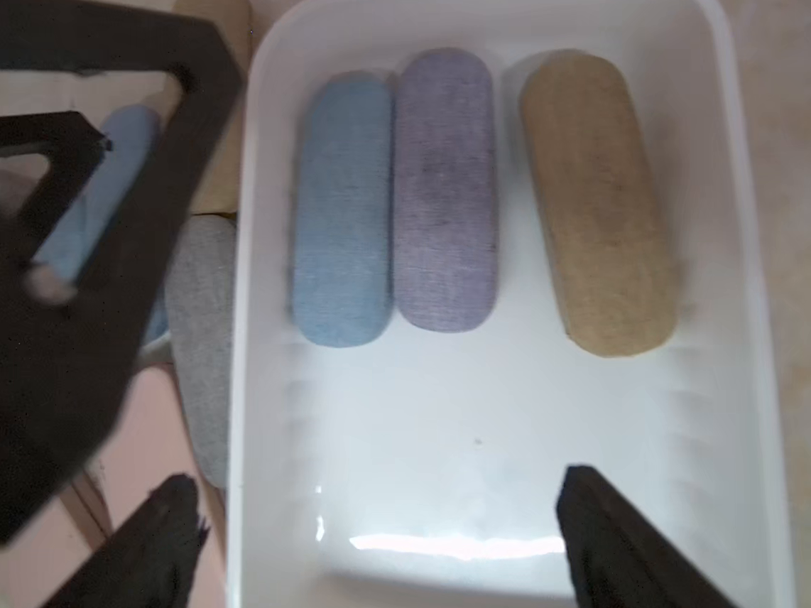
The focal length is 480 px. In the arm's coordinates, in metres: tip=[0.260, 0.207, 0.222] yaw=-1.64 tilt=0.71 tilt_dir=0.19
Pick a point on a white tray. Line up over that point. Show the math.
White tray: pixel (407, 444)
Going straight down, the gripper lands at: (449, 406)
Error right in the picture ≈ -0.026 m
Error up in the picture ≈ -0.023 m
Picture right, in the arm's axes = (cos(yaw), sin(yaw)) = (cos(-1.64), sin(-1.64)) = (-0.069, -0.998)
Picture up, in the arm's axes = (-sin(yaw), cos(yaw)) = (0.998, -0.069)
Move = error right · picture right + error up · picture up = -0.026 · (-0.069, -0.998) + (-0.023) · (0.998, -0.069) = (-0.021, 0.028) m
Goal = tip + move = (0.260, 0.207) + (-0.021, 0.028) = (0.239, 0.235) m
Distance to move = √((-0.021)² + 0.028²) = 0.035 m
Lined up before the move (within 0.02 m)? 0.035 ≥ 0.02, so no
